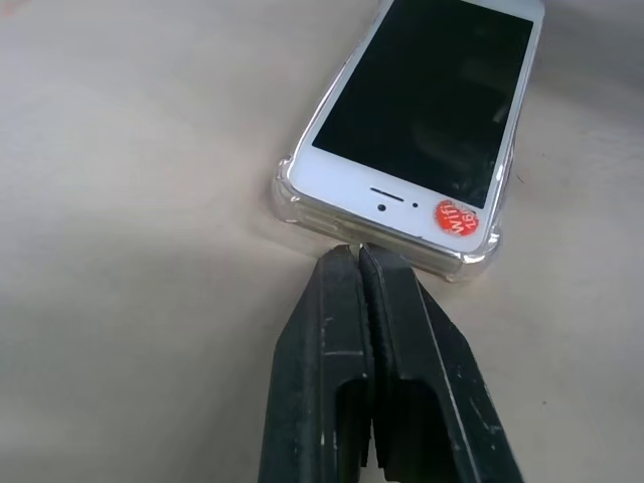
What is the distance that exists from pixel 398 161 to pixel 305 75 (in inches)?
1.90

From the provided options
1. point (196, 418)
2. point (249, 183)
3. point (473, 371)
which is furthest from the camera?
point (249, 183)

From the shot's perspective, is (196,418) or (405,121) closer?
(196,418)

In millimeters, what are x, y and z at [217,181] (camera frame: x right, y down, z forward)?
(-30, -17, 113)

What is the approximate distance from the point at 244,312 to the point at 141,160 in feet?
0.180

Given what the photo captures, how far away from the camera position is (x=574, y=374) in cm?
9.8

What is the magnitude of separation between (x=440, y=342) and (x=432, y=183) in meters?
0.060

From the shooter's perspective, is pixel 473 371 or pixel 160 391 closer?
pixel 473 371

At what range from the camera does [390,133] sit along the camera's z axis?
11.8 cm

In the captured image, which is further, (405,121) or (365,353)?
(405,121)

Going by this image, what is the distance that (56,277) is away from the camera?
0.316 ft

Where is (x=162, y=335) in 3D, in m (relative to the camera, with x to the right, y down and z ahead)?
(-0.037, 0.022, 0.092)

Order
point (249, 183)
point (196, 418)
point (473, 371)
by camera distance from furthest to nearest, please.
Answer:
point (249, 183)
point (196, 418)
point (473, 371)

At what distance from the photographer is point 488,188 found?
111mm

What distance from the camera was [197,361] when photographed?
9.0 centimetres

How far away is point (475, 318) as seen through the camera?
104 mm

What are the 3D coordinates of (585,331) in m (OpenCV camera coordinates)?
(0.069, 0.024, 0.104)

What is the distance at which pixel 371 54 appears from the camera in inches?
5.11

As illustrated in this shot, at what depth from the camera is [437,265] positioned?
10.5 centimetres

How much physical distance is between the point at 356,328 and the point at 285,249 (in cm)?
4.8

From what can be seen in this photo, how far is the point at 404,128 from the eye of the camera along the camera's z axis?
11.9 cm

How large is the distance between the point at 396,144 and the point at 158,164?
69 mm

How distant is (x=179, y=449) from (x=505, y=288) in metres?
0.090
